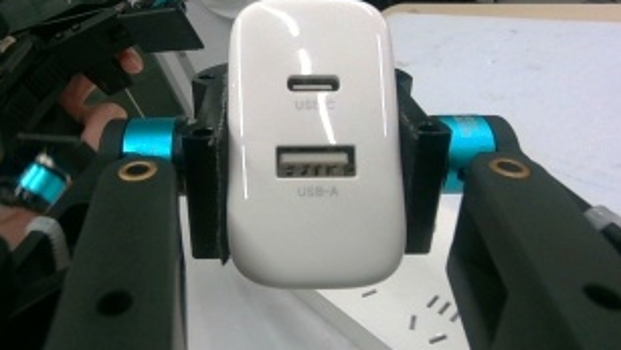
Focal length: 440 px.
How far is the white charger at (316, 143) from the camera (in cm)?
9.0
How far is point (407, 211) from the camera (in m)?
0.091
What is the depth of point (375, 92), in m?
0.092
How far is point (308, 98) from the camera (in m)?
0.093
